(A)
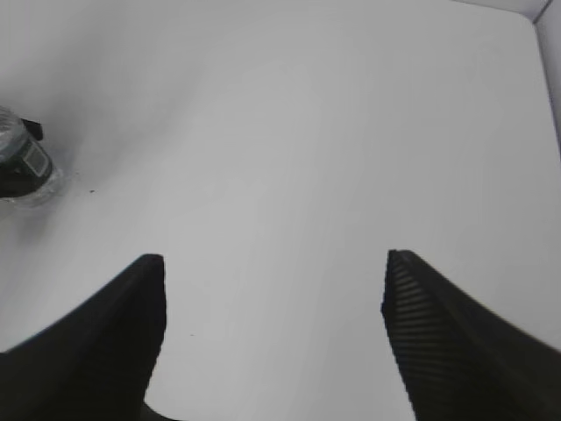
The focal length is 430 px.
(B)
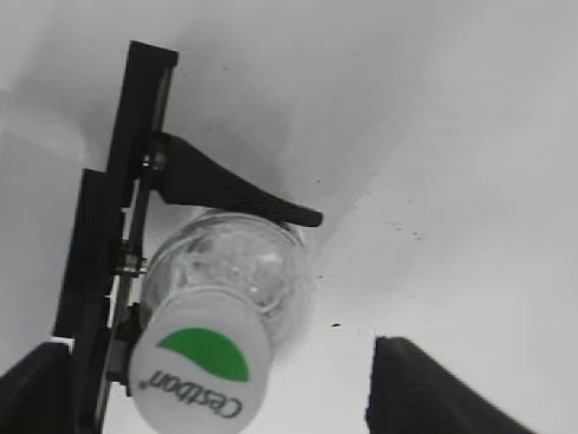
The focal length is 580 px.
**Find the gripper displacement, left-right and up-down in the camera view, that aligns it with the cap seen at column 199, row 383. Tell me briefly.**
5 millimetres left and 1 millimetre up, then it's aligned.

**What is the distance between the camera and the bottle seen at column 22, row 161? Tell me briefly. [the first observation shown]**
380 millimetres.

